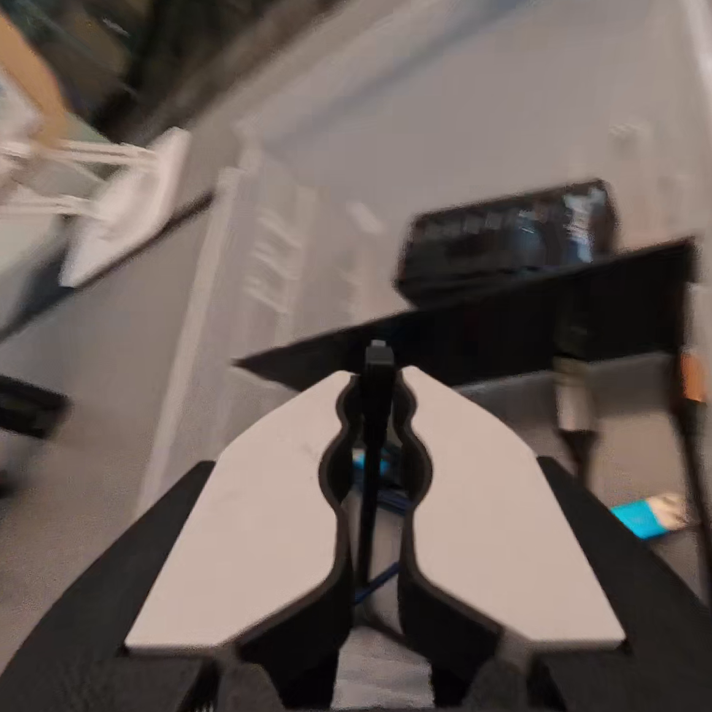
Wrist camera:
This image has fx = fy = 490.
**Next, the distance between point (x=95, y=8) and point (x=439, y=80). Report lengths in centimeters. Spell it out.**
four hundred twenty-nine centimetres

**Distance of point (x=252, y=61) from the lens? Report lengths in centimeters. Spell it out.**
two hundred sixty-seven centimetres

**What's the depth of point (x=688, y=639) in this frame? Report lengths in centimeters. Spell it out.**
six centimetres

